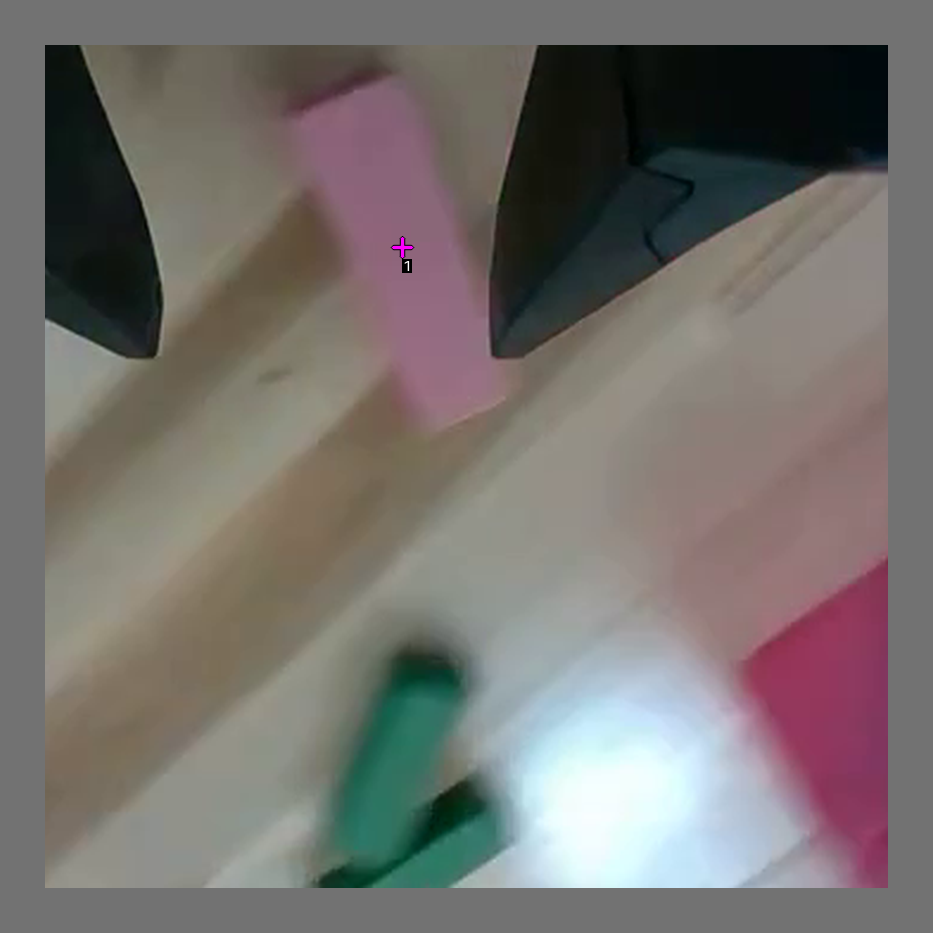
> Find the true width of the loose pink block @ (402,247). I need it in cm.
2.6 cm
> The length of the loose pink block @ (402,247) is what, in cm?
7.5 cm
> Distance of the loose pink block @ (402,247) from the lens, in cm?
16.5 cm
